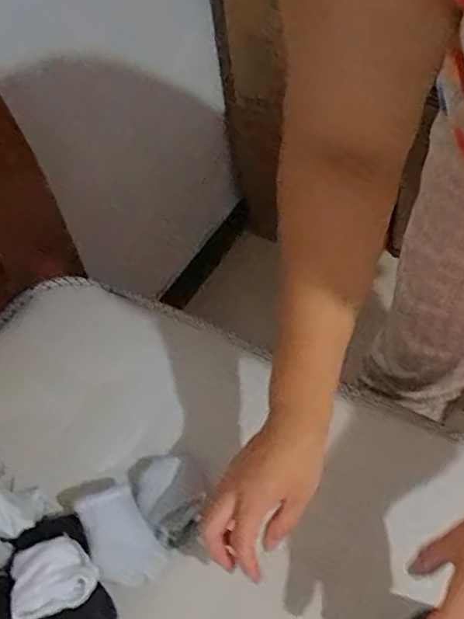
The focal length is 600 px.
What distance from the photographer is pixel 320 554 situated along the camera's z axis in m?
0.573

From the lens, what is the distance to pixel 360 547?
0.570 metres

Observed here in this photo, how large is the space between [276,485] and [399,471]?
0.198 metres

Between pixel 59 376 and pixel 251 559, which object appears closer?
pixel 251 559

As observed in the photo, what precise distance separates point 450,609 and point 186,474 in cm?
29.3

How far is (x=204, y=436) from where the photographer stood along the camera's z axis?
2.141 ft

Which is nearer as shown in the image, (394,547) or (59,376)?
(394,547)

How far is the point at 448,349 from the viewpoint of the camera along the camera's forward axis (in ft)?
2.191

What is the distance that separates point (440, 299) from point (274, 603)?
355 mm

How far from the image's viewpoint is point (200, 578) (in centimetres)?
56.7

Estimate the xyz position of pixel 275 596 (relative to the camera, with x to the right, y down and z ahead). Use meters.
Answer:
(0.041, 0.275, 0.551)

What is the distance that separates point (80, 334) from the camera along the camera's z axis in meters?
0.794

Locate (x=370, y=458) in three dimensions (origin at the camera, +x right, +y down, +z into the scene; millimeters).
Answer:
(147, 158, 618)

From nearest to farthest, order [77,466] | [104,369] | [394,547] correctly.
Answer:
1. [394,547]
2. [77,466]
3. [104,369]

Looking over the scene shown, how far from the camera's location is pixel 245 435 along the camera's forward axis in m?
0.664

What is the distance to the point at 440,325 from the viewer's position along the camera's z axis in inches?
25.78

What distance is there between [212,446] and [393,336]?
262mm

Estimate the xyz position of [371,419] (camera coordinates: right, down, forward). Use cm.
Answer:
(15.2, 11.9, 63.9)

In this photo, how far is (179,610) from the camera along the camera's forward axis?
1.811 feet

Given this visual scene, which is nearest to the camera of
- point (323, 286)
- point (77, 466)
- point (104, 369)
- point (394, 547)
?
point (323, 286)

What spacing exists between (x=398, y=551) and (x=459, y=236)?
31.2cm

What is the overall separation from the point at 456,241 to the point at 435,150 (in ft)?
0.293
